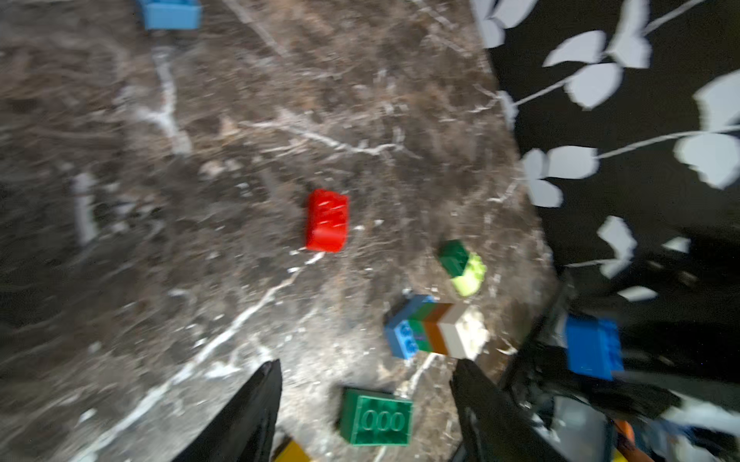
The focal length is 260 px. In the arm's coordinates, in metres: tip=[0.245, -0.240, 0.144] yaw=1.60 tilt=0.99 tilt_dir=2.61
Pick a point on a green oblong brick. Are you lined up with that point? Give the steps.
Green oblong brick: at (376, 416)
Where the gripper would land if lowered straight down: (255, 343)
Gap right in the image ~ 0.097 m
Gap up in the image ~ -0.056 m
Image right, in the arm's axes = (cos(yaw), sin(yaw)) = (cos(1.60), sin(1.60)) = (-0.029, 1.000)
Image up, in the arm's axes = (-sin(yaw), cos(yaw)) = (-1.000, -0.029)
Move = gap right * image right + gap up * image up = 0.097 * (-0.029, 1.000) + (-0.056) * (-1.000, -0.029) = (0.053, 0.099) m
New position = tip + move = (0.245, -0.240) + (0.053, 0.099) = (0.298, -0.141) m
Distance to move = sqrt(0.053**2 + 0.099**2) = 0.112 m
Lined up (within 0.02 m)? 0.112 >= 0.02, so no
